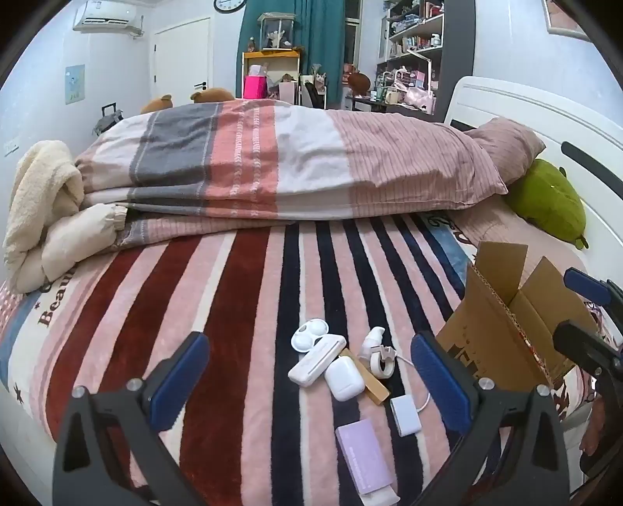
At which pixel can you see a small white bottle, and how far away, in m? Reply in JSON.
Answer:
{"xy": [372, 342], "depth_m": 0.300}

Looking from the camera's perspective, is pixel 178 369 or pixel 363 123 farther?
pixel 363 123

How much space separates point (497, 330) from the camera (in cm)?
16.8

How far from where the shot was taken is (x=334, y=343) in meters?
0.29

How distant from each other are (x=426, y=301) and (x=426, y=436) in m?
0.23

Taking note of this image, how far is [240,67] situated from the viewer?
1894mm

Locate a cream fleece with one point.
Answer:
(43, 202)

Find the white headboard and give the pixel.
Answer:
[545,113]

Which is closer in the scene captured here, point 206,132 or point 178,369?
point 178,369

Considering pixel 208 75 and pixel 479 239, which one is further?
pixel 208 75

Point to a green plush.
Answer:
(548, 202)

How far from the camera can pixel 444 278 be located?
1.415 feet

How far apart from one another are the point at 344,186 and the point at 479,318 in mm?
377

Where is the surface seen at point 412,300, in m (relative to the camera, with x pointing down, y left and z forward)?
(0.064, -0.177, 0.385)

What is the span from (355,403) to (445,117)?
160.3 centimetres

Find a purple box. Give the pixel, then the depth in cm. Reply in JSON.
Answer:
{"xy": [364, 461], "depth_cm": 17.4}

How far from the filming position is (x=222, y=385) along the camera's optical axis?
0.822 ft

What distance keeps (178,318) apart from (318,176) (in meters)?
0.39

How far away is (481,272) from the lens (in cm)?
23.8

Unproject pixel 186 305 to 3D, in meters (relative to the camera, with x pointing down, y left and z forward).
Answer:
(0.067, 0.196, 0.337)

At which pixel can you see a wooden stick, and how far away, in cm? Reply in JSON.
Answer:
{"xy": [368, 375], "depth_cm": 26.7}

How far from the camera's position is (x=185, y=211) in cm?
45.0

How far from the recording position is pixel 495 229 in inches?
18.68
